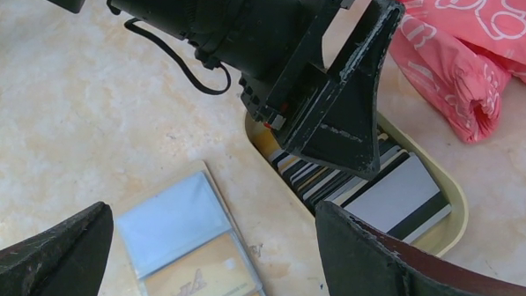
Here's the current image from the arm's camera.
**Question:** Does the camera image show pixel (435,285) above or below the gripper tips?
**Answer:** below

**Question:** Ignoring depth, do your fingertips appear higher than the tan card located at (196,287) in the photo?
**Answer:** yes

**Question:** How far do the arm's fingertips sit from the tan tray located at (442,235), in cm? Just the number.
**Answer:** 22.7

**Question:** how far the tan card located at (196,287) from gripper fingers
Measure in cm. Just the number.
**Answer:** 18.9

